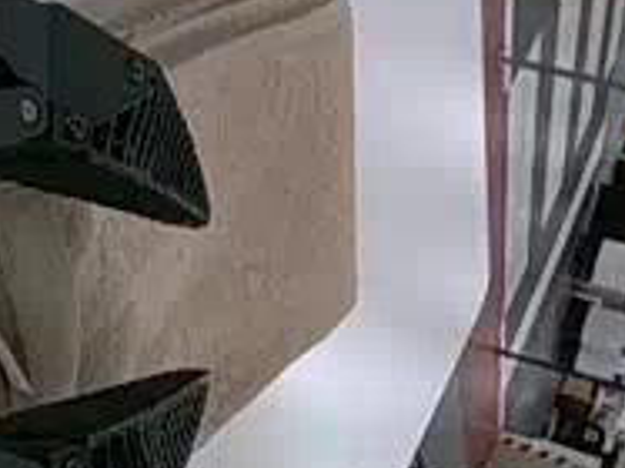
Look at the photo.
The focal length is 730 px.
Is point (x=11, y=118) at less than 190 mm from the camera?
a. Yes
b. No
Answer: a. Yes
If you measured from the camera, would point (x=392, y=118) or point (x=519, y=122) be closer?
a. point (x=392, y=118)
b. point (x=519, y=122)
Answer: a. point (x=392, y=118)
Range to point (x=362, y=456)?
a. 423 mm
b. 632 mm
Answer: b. 632 mm
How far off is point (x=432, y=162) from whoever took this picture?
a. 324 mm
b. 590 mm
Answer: b. 590 mm
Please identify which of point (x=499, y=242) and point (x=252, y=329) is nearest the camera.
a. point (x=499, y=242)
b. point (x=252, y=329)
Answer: b. point (x=252, y=329)
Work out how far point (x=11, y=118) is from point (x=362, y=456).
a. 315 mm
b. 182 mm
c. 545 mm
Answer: c. 545 mm
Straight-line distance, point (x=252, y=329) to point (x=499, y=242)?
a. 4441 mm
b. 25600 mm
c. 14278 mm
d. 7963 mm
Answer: a. 4441 mm
